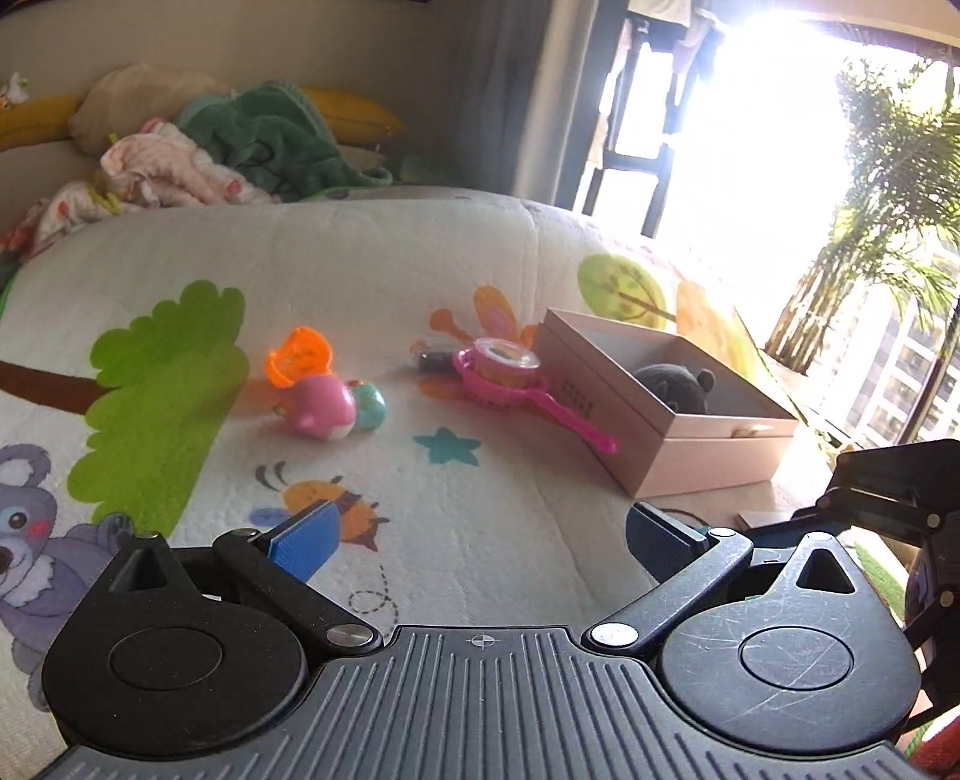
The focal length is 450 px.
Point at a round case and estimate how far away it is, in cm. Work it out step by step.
Position in the image: (507, 372)
Edges: (469, 355), (539, 370)
Apparent size = √((539 - 469)² + (370 - 355)²) = 72 px
Actual size ≈ 5.7 cm
Distance = focal length · actual size / apparent size = 450 · 5.7 / 72 = 35.6 cm
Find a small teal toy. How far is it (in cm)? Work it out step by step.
Position in the image: (368, 405)
Edges: (364, 382), (372, 429)
Apparent size = √((372 - 364)² + (429 - 382)²) = 48 px
Actual size ≈ 3.1 cm
Distance = focal length · actual size / apparent size = 450 · 3.1 / 48 = 29.1 cm
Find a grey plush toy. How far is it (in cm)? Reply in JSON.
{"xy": [674, 384], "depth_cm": 34.1}
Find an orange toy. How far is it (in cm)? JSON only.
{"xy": [300, 357], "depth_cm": 31.9}
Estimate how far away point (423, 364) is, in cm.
39.0
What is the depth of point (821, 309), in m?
1.448
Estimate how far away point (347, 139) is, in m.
0.897
